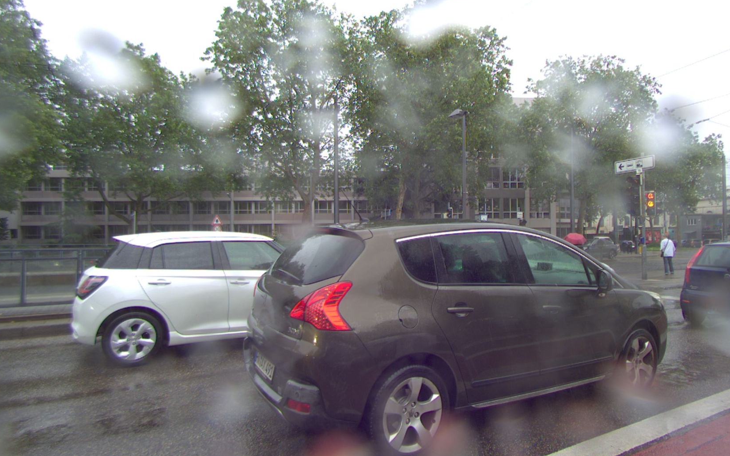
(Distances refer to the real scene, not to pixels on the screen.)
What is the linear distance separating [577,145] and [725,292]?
2080 inches

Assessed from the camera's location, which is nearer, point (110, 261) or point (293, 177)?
point (110, 261)

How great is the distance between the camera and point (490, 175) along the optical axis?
59436 millimetres

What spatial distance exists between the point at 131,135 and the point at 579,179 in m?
50.5

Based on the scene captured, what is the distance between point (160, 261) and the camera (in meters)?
5.37

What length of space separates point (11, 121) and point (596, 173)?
47161mm

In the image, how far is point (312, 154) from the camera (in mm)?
36867

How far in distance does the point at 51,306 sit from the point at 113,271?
327 cm

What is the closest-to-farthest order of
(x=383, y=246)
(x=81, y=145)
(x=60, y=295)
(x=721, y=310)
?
1. (x=383, y=246)
2. (x=721, y=310)
3. (x=60, y=295)
4. (x=81, y=145)

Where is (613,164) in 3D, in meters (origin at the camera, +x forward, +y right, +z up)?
(16.33, 9.58, 2.35)

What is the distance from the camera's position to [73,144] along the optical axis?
42.1 metres

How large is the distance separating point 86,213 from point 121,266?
2559 inches

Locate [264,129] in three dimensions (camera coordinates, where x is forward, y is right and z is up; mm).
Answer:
(32856, -7443, 7054)

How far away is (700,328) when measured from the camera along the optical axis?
21.9 feet

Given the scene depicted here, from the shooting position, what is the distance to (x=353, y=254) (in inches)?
114

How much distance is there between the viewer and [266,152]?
3736 cm

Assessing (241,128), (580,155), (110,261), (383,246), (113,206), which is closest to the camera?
(383,246)

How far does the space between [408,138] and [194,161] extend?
89.1 ft

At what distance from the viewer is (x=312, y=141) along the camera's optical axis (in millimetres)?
36541

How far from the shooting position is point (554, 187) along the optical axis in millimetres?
53729

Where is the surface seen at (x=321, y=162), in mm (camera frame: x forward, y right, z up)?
(39982, -3901, 5738)

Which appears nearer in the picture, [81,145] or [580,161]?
[81,145]

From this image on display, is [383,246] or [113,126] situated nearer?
[383,246]
